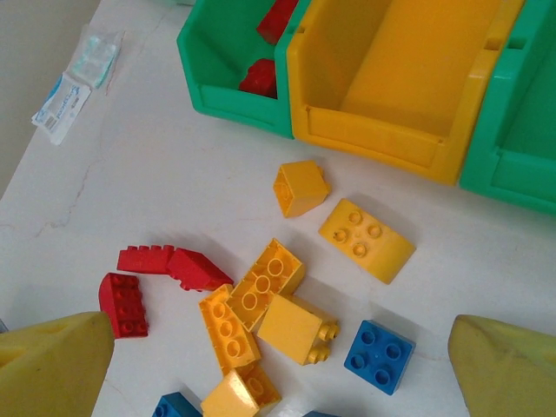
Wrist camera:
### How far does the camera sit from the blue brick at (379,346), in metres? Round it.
0.20 m.

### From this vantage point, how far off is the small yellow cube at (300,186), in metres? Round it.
0.25 m.

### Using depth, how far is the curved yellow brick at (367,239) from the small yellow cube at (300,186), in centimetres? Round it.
6 cm.

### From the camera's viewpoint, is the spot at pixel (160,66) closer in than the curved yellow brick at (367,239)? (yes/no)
No.

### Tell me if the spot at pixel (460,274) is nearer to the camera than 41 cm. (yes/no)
Yes.

